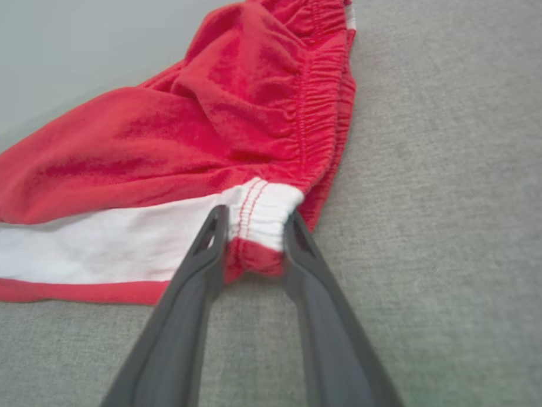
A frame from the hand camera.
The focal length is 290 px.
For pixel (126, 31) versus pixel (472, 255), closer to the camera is pixel (472, 255).
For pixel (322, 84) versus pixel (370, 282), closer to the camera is pixel (370, 282).
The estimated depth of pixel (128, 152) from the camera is 5.0in.
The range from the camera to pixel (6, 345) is 5.7in.
